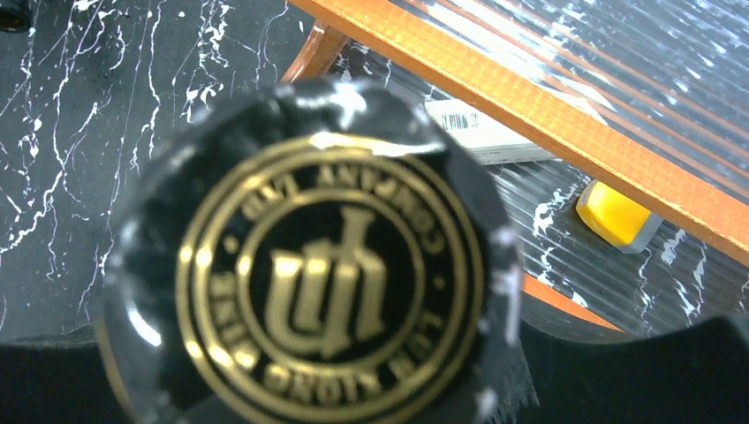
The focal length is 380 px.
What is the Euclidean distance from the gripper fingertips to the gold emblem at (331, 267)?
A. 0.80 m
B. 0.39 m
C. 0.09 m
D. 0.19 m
C. 0.09 m
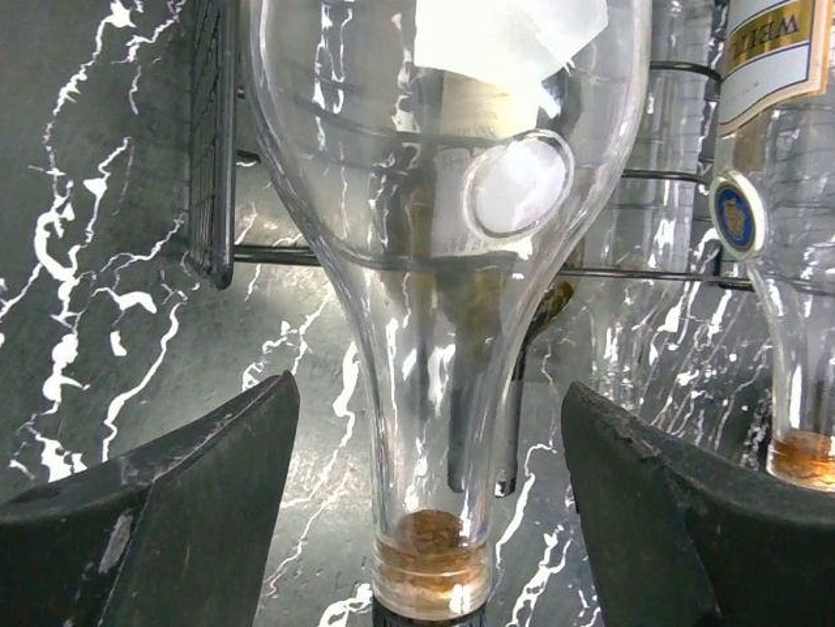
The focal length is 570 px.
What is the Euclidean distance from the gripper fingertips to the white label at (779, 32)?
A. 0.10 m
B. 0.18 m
B. 0.18 m
